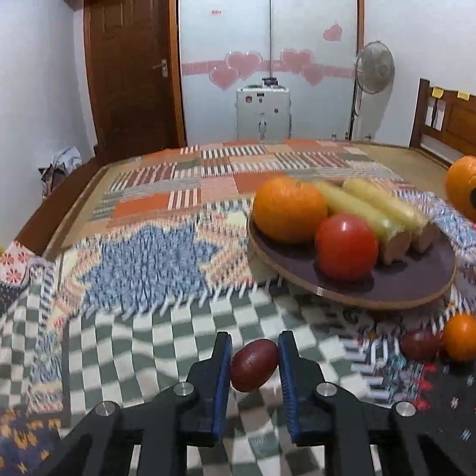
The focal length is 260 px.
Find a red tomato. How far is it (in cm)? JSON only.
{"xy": [346, 247], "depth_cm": 16.3}
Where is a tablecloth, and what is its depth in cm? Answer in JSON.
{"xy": [154, 339], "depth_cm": 16.4}
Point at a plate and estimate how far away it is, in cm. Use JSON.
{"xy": [387, 288], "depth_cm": 17.9}
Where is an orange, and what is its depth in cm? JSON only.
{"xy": [289, 208], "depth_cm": 19.3}
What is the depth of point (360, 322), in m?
0.17
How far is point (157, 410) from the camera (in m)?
0.06
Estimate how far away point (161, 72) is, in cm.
179.3
